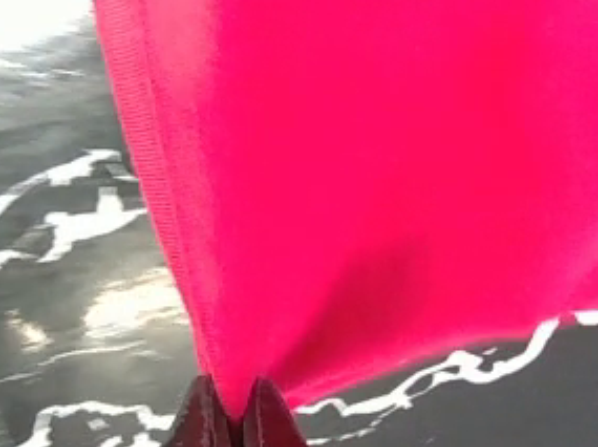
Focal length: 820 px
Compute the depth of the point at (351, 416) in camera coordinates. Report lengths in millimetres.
Roughly 211 millimetres from the viewpoint.
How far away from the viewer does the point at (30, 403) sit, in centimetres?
About 20 centimetres from the camera.
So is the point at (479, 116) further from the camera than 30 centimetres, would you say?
no
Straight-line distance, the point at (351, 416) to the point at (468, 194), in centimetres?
approx 7 centimetres
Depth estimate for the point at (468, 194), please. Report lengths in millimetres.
Its depth is about 180 millimetres.
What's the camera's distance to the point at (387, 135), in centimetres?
Depth: 17 centimetres.
